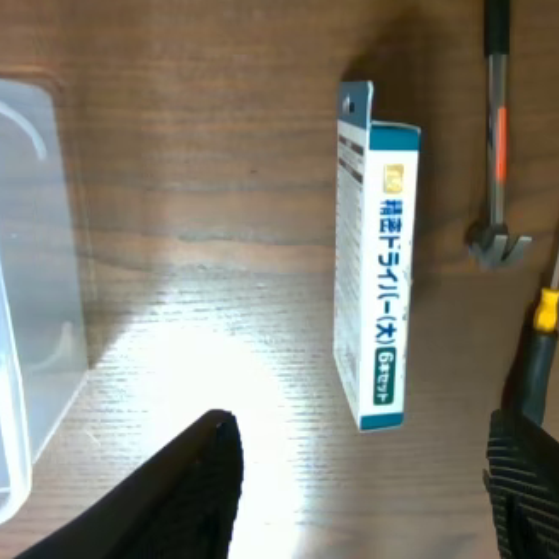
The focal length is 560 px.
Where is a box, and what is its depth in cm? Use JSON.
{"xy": [377, 144], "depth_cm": 21.2}
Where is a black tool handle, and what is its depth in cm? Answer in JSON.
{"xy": [493, 36], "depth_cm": 26.8}
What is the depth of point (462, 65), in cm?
28.2
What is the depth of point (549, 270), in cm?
31.5
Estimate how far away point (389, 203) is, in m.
0.219
